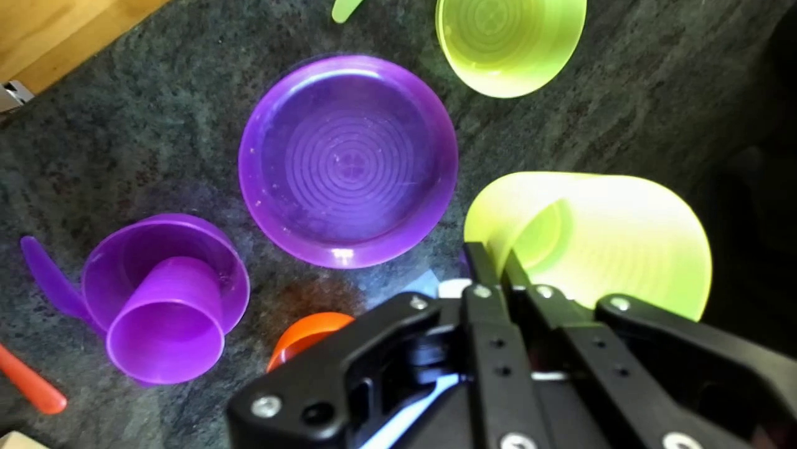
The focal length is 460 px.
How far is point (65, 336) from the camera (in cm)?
40.0
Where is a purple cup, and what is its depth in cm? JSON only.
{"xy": [169, 339], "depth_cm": 38.0}
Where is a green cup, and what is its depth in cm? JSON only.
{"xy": [629, 243], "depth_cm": 19.0}
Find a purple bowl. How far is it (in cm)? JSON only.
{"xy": [115, 262], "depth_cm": 37.3}
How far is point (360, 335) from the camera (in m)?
0.11
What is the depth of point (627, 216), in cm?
18.6
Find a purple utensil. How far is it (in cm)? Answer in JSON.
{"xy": [53, 281], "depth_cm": 37.8}
